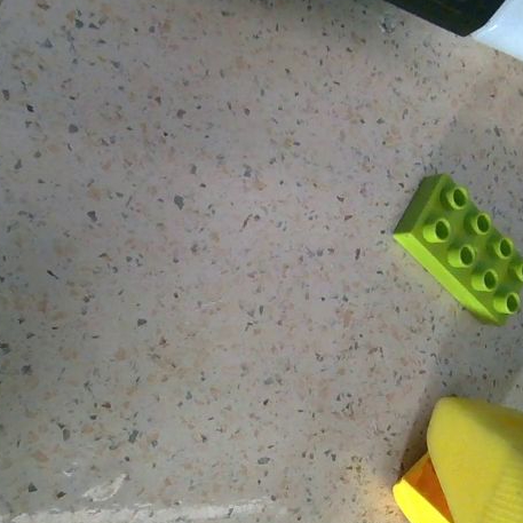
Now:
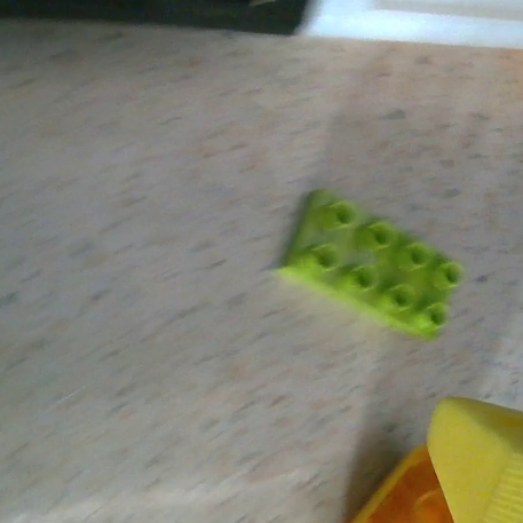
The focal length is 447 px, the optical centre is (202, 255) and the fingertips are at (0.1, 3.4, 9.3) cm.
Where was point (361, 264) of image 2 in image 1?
[465, 243]
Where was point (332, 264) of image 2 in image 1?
[444, 237]
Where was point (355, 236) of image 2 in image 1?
[464, 219]
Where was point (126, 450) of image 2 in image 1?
[249, 365]
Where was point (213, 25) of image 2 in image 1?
[403, 6]
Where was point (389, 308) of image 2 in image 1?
[476, 288]
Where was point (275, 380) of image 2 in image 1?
[374, 332]
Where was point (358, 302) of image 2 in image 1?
[452, 278]
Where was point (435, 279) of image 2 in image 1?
[516, 272]
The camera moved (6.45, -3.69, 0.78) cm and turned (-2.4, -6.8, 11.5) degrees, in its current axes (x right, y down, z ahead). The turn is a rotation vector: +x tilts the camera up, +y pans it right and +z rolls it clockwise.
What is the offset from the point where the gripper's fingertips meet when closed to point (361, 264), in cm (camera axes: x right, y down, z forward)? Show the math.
Same point in image 1: (465, 243)
Lens distortion: small
Corrected for the turn = (465, 243) rotated by (2.4, 6.8, -11.5) degrees = (533, 160)
Parallax in x = 533 - 361 = 172 px
Pixels from centre = 533 - 202 = 331 px
Depth = (focal length * move right - pixels from centre * move ahead) / parallax = (447 * 6.45 - 331 * 0.78) / 172 = (2883.15 - 258.18) / 172 = 2624.97 / 172 = 15.3 cm
Right of the camera = (x - centre x) * depth / focal length = (361 - 202) * 15.3 / 447 = 5.4 cm
Down from the camera = (y - centre y) * depth / focal length = (264 - 255) * 15.3 / 447 = 0.3 cm
Offset = (right, down, depth) - fingertips = (5.4, 0.3, 15.3) - (0.1, 3.4, 9.3) = (5.3, -3.1, 6.0) cm
Between the fingers? no
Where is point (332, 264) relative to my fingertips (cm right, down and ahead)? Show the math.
Same point in image 1: (444, 237)
Lens distortion: small
Corrected for the turn = (444, 237) rotated by (2.4, 6.8, -11.5) degrees = (507, 159)
Parallax in x = 507 - 332 = 175 px
Pixels from centre = 507 - 202 = 305 px
Depth = (focal length * move right - pixels from centre * move ahead) / parallax = (447 * 6.45 - 305 * 0.78) / 175 = (2883.15 - 237.9) / 175 = 2645.25 / 175 = 15.1 cm
Right of the camera = (x - centre x) * depth / focal length = (332 - 202) * 15.1 / 447 = 4.4 cm
Down from the camera = (y - centre y) * depth / focal length = (264 - 255) * 15.1 / 447 = 0.3 cm
Offset = (right, down, depth) - fingertips = (4.4, 0.3, 15.1) - (0.1, 3.4, 9.3) = (4.3, -3.1, 5.8) cm
Between the fingers? no
